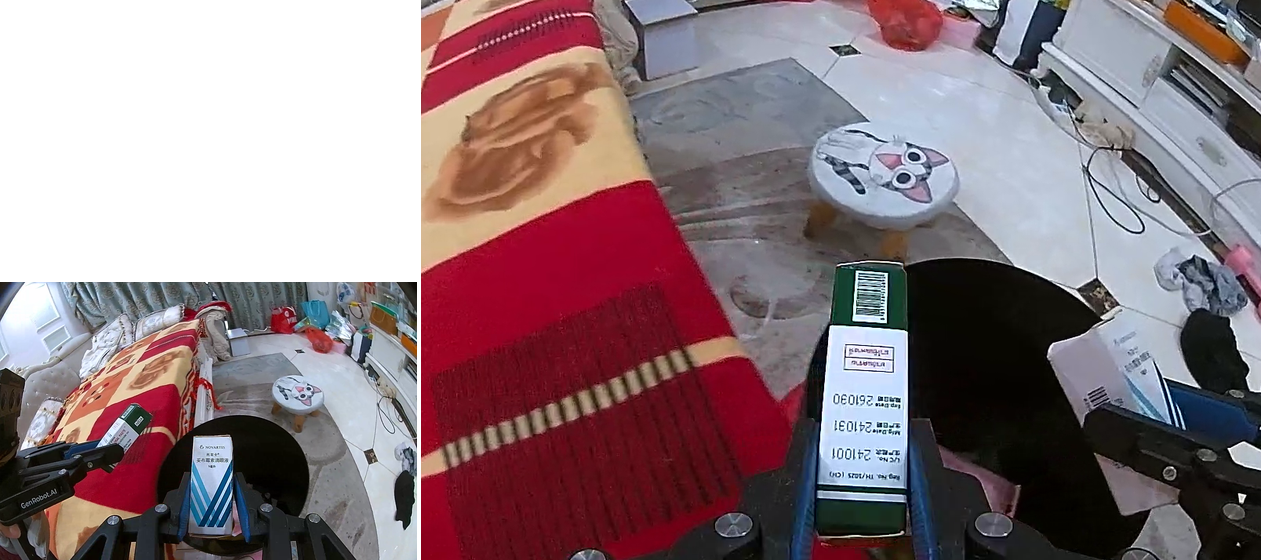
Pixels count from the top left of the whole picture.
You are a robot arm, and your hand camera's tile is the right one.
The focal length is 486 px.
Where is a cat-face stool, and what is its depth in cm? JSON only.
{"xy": [884, 180], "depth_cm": 79.4}
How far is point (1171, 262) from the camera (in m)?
1.05
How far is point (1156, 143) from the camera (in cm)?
122.1
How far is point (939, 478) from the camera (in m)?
0.10
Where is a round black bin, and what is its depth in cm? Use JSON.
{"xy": [1010, 356], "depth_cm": 31.4}
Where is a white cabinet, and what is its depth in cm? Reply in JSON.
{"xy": [1205, 121], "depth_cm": 105.6}
